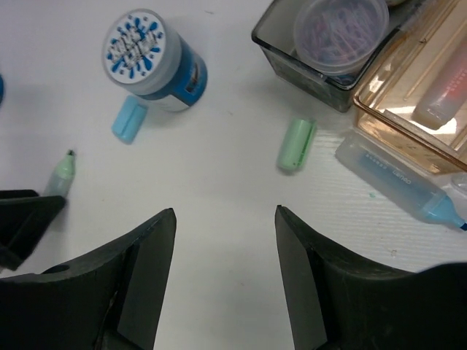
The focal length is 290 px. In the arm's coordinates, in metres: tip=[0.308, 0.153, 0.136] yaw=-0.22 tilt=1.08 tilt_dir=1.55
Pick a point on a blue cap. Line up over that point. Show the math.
Blue cap: pixel (128, 119)
Going straight down, the gripper lands at: (272, 219)
Offset right in the image ≈ -0.135 m
Offset up in the image ≈ 0.098 m
Image right, in the arm's axes = (cos(yaw), sin(yaw)) = (cos(-0.22), sin(-0.22)) = (0.976, -0.218)
Image up, in the arm's axes = (-sin(yaw), cos(yaw)) = (0.218, 0.976)
Move = offset right × image right + offset up × image up = -0.135 × (0.976, -0.218) + 0.098 × (0.218, 0.976) = (-0.110, 0.125) m
New position = tip + move = (0.308, 0.153) + (-0.110, 0.125) = (0.198, 0.278) m
Length of the move = √((-0.110)² + 0.125²) = 0.167 m
Lined up before the move (within 0.02 m)? 0.167 ≥ 0.02, so no
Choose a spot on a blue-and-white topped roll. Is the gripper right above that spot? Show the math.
Blue-and-white topped roll: pixel (147, 47)
Going straight down, the gripper lands at: (272, 219)
Offset right in the image ≈ -0.073 m
Offset up in the image ≈ 0.127 m
Image right, in the arm's axes = (cos(yaw), sin(yaw)) = (cos(-0.22), sin(-0.22)) = (0.976, -0.218)
Image up, in the arm's axes = (-sin(yaw), cos(yaw)) = (0.218, 0.976)
Move = offset right × image right + offset up × image up = -0.073 × (0.976, -0.218) + 0.127 × (0.218, 0.976) = (-0.044, 0.140) m
New position = tip + move = (0.308, 0.153) + (-0.044, 0.140) = (0.264, 0.293) m
Length of the move = √((-0.044)² + 0.140²) = 0.147 m
Lined up (within 0.02 m)? 0.147 ≥ 0.02, so no
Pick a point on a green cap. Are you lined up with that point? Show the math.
Green cap: pixel (298, 144)
Going straight down, the gripper lands at: (272, 219)
Offset right in the image ≈ 0.027 m
Offset up in the image ≈ 0.056 m
Image right, in the arm's axes = (cos(yaw), sin(yaw)) = (cos(-0.22), sin(-0.22)) = (0.976, -0.218)
Image up, in the arm's axes = (-sin(yaw), cos(yaw)) = (0.218, 0.976)
Move = offset right × image right + offset up × image up = 0.027 × (0.976, -0.218) + 0.056 × (0.218, 0.976) = (0.039, 0.049) m
New position = tip + move = (0.308, 0.153) + (0.039, 0.049) = (0.347, 0.202) m
Length of the move = √(0.039² + 0.049²) = 0.063 m
Lined up (within 0.02 m)? 0.063 ≥ 0.02, so no
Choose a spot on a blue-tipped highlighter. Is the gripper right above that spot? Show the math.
Blue-tipped highlighter: pixel (398, 181)
Going straight down, the gripper lands at: (272, 219)
Offset right in the image ≈ 0.095 m
Offset up in the image ≈ 0.023 m
Image right, in the arm's axes = (cos(yaw), sin(yaw)) = (cos(-0.22), sin(-0.22)) = (0.976, -0.218)
Image up, in the arm's axes = (-sin(yaw), cos(yaw)) = (0.218, 0.976)
Move = offset right × image right + offset up × image up = 0.095 × (0.976, -0.218) + 0.023 × (0.218, 0.976) = (0.098, 0.002) m
New position = tip + move = (0.308, 0.153) + (0.098, 0.002) = (0.406, 0.155) m
Length of the move = √(0.098² + 0.002²) = 0.098 m
Lined up (within 0.02 m)? 0.098 ≥ 0.02, so no
